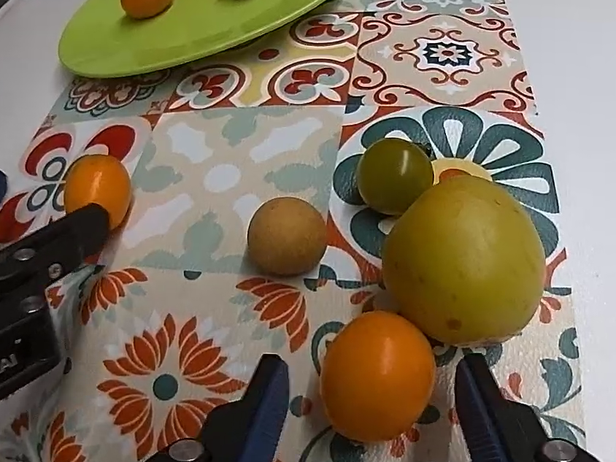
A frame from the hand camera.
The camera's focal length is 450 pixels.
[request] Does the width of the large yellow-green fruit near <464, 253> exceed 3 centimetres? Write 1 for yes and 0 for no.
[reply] 1
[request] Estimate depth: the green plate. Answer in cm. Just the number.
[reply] 25
